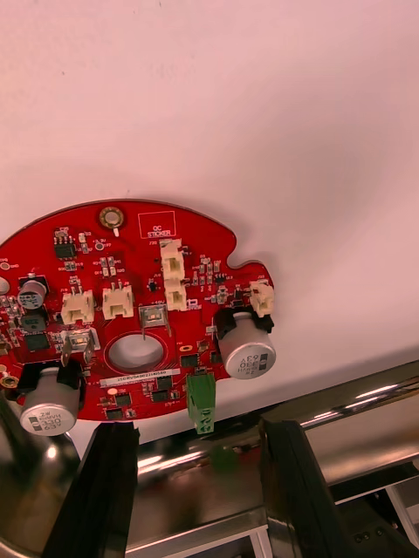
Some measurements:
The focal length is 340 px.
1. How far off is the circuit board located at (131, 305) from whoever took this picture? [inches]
about 3.7 inches
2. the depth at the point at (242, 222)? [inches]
about 4.3 inches
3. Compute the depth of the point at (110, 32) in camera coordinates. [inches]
about 3.3 inches
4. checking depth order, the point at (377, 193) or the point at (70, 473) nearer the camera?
the point at (377, 193)
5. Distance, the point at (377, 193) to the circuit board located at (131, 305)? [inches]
about 3.4 inches
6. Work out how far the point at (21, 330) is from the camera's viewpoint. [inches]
about 3.9 inches
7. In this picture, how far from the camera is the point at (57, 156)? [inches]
about 3.7 inches
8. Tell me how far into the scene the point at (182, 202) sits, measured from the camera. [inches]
about 4.1 inches
